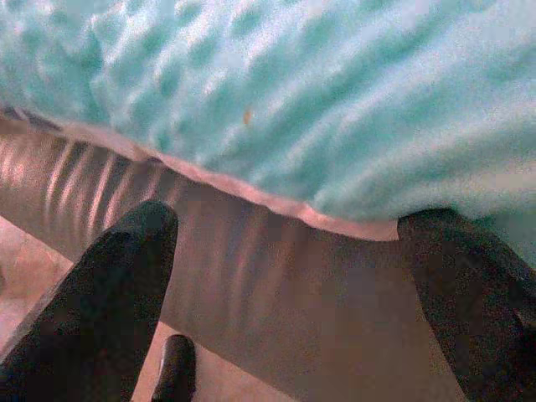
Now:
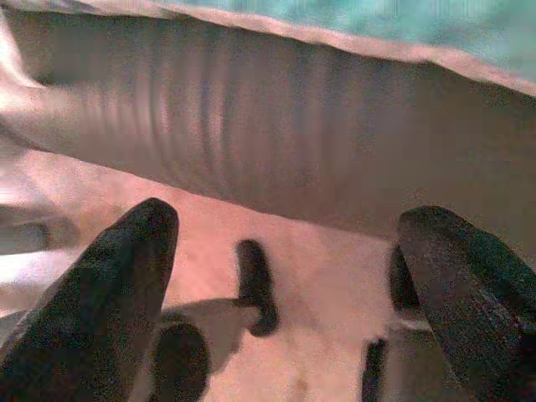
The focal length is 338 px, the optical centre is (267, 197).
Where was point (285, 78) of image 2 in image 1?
[218, 224]
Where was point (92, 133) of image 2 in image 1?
[30, 210]
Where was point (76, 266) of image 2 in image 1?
on the gripper
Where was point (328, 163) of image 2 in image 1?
[238, 314]
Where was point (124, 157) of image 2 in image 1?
[54, 241]
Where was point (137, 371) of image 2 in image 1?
on the gripper
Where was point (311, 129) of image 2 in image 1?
[229, 277]
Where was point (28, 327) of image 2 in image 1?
on the gripper
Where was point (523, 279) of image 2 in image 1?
on the gripper
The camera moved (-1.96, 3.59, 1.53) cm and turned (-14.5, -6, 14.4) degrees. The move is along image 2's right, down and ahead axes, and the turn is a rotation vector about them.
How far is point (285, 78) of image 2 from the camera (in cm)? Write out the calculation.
In image 1: (218, 224)
Lens distortion: small
With the camera's turn undone = (218, 224) rotated by (14.5, 6, -14.4) degrees = (251, 146)
Disparity in y = 146 - 78 = 68 px
Pixels from centre = 146 - 197 = -51 px
Depth = (focal length * move down - pixels from centre * move ahead) / disparity = (338 * 3.59 - (-51) * 1.53) / 68 = (1213.42 - (-78.03)) / 68 = 1291.45 / 68 = 19.0 cm
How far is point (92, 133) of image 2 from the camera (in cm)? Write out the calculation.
In image 1: (30, 210)
Lens distortion: small
With the camera's turn undone = (30, 210) rotated by (14.5, 6, -14.4) degrees = (78, 178)
Disparity in y = 178 - 133 = 45 px
Pixels from centre = 178 - 197 = -19 px
Depth = (focal length * move down - pixels from centre * move ahead) / disparity = (338 * 3.59 - (-19) * 1.53) / 45 = (1213.42 - (-29.07)) / 45 = 1242.49 / 45 = 27.6 cm
